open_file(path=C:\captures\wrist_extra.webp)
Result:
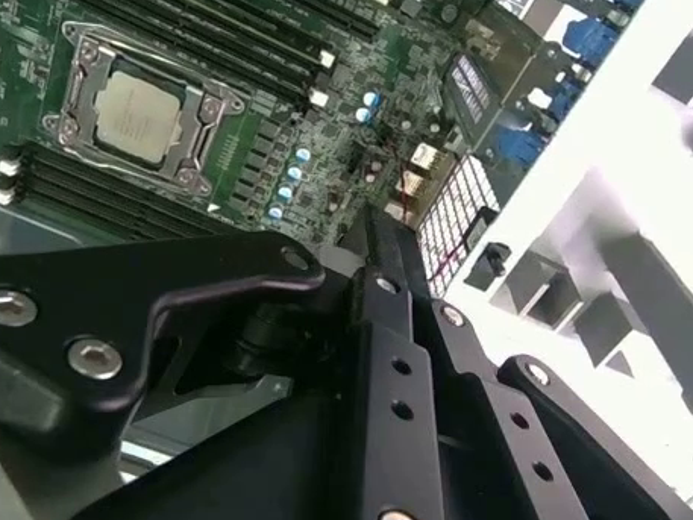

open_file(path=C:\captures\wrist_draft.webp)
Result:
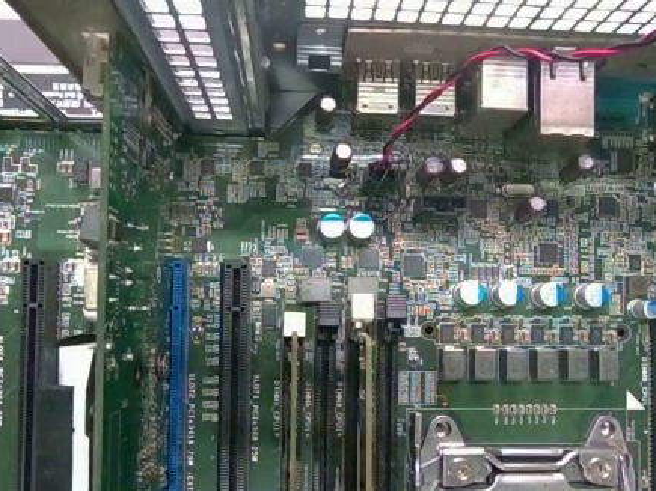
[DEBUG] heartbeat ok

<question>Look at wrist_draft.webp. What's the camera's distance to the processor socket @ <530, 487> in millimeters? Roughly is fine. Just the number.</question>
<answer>185</answer>
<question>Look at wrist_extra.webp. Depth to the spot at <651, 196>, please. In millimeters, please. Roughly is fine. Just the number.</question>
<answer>373</answer>
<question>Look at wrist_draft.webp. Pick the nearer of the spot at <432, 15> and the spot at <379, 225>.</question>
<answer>spot at <432, 15></answer>
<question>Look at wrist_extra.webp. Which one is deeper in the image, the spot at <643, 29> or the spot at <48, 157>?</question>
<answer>spot at <48, 157></answer>
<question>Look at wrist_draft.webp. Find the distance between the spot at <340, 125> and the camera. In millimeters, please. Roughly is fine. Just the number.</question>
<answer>201</answer>
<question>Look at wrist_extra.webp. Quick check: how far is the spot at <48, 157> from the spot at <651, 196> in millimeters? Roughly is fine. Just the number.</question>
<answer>366</answer>
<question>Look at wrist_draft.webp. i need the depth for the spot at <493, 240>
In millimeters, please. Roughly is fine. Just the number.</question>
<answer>201</answer>
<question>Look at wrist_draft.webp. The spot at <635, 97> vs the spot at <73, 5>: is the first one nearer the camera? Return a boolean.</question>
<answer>false</answer>
